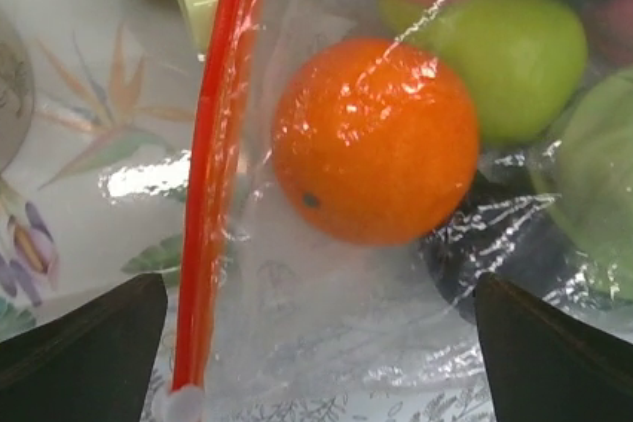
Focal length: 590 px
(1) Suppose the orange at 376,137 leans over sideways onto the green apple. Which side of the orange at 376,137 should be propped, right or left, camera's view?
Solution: right
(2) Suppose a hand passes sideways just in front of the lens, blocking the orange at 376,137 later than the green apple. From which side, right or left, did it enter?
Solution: right
